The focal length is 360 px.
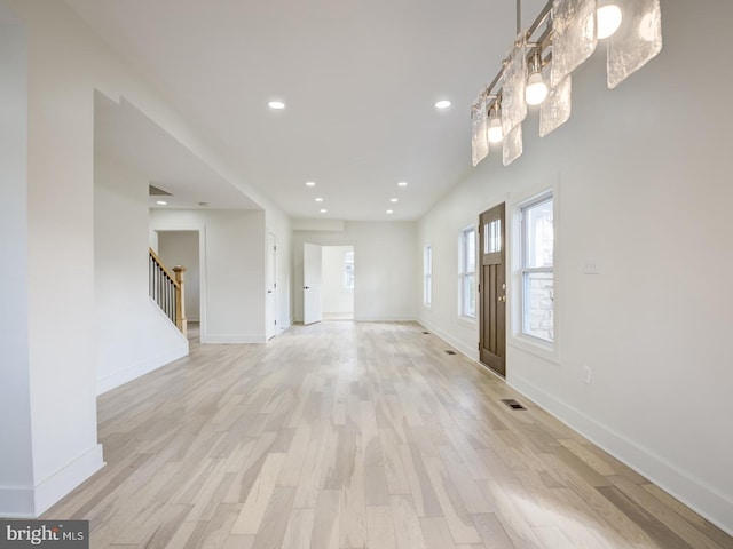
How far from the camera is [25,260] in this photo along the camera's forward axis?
1.68 meters

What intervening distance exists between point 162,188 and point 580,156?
4.90 m

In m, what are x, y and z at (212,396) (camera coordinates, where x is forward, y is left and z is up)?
(3.50, 1.50, -1.19)

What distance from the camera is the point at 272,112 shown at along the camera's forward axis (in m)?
3.19

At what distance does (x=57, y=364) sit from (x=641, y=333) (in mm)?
3200

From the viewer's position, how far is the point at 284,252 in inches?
326

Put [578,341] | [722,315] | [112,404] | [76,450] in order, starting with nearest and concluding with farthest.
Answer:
[722,315] → [76,450] → [578,341] → [112,404]

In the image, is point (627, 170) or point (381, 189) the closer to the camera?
point (627, 170)

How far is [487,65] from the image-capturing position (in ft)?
8.31

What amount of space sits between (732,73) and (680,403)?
5.05ft

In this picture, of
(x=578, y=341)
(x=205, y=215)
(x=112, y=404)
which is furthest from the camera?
(x=205, y=215)

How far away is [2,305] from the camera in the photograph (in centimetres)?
168

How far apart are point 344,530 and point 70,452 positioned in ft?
5.10

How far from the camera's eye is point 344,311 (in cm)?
1186

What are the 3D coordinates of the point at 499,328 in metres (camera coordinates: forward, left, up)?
(4.22, -1.57, -0.64)

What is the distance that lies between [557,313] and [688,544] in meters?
1.66

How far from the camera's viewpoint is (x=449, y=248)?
638 cm

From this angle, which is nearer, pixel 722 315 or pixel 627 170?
pixel 722 315

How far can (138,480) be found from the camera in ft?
6.64

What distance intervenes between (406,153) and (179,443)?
11.9 ft

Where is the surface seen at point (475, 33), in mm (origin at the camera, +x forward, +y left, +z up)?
(2199, -672, 1480)

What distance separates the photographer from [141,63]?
8.10 ft

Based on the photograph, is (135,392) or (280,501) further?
(135,392)
